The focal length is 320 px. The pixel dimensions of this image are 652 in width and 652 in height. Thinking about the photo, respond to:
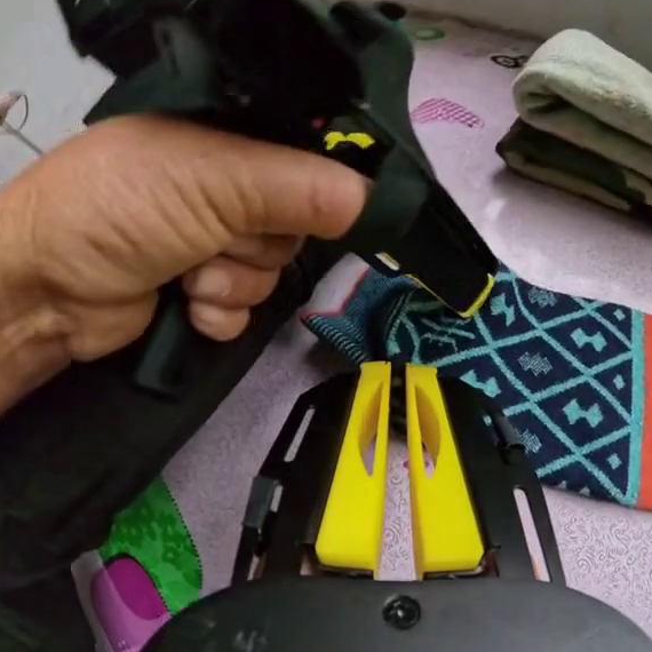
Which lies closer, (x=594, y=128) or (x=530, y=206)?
(x=594, y=128)

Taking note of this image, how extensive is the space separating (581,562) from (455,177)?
0.442m

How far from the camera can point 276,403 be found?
11.53 inches

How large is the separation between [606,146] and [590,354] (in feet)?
0.699

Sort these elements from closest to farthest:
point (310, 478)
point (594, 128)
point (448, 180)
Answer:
point (310, 478), point (594, 128), point (448, 180)

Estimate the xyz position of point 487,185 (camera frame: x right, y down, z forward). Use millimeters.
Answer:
(194, -184, 354)

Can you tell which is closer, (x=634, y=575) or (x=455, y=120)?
(x=634, y=575)

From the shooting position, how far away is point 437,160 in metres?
0.410

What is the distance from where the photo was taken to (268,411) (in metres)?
0.292

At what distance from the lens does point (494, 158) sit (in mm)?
377

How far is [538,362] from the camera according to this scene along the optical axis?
22.1 centimetres

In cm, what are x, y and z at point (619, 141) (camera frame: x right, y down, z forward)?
(26.8, -19.6, 19.8)

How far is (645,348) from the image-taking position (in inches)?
7.39

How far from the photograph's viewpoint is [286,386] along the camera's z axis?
11.68 inches

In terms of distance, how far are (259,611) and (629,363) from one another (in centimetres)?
30.7

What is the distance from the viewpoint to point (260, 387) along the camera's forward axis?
12.05 inches

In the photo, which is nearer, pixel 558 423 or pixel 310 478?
pixel 310 478

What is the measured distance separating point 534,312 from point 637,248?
0.168 m

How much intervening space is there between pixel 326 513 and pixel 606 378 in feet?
0.859

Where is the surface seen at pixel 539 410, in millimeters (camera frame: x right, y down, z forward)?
(162, 63, 204)

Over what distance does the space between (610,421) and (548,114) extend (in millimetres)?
308

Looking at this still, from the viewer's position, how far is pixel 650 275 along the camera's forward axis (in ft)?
0.710

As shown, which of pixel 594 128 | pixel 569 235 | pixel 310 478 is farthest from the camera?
pixel 569 235
